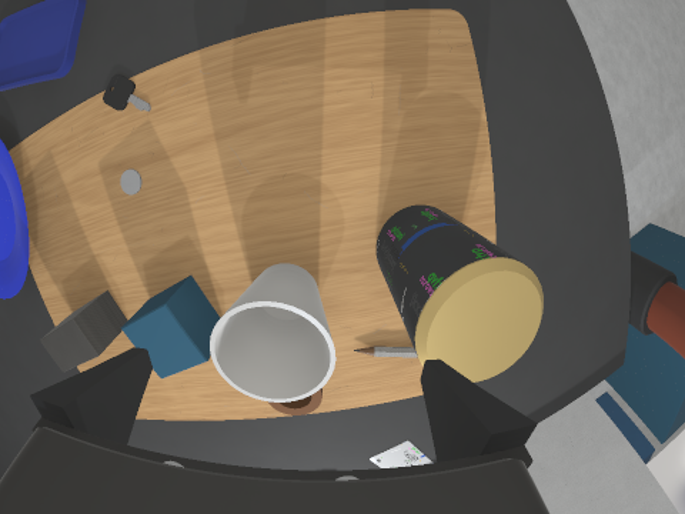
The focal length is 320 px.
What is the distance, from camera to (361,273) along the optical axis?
0.25 metres

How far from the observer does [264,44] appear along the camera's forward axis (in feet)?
0.61

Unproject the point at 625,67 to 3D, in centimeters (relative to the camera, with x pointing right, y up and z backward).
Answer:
(116.6, 75.6, -78.5)

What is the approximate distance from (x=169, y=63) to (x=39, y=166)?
0.17m

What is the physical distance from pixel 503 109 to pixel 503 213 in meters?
0.08

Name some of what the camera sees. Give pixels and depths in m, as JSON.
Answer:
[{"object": "key", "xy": [123, 94], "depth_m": 0.185}, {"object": "coin", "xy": [130, 182], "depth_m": 0.210}, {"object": "can", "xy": [458, 291], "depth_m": 0.121}, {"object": "block", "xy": [174, 327], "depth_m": 0.198}, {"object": "cup", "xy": [276, 337], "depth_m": 0.234}, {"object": "card", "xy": [401, 457], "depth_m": 0.334}]

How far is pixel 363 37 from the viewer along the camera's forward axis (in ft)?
0.62

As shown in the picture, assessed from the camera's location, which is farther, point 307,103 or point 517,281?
point 307,103

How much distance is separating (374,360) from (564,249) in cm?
20.7

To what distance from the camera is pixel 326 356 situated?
0.19 m

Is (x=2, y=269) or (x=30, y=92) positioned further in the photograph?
(x=2, y=269)

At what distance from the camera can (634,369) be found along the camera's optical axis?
80.8 centimetres

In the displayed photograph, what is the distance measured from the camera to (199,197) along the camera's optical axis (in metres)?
0.22

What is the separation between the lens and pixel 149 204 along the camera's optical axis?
0.22m

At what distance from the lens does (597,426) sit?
40.4 centimetres

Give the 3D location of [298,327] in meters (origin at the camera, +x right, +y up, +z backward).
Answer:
(-0.033, -0.055, -0.244)

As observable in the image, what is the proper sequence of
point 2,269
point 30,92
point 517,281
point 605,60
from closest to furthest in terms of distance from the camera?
1. point 517,281
2. point 30,92
3. point 2,269
4. point 605,60

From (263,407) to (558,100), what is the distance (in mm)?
395
